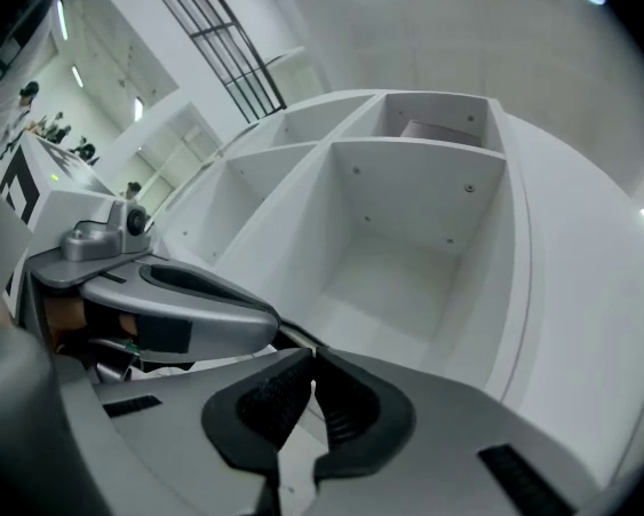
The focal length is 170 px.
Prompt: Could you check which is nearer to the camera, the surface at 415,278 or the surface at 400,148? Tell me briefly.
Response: The nearer one is the surface at 400,148.

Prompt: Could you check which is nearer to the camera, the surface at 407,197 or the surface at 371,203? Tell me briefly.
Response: The nearer one is the surface at 407,197.

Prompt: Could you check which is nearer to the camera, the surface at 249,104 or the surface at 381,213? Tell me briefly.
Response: The nearer one is the surface at 381,213.

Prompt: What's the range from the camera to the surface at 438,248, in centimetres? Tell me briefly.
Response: I'd say 37.8 cm.

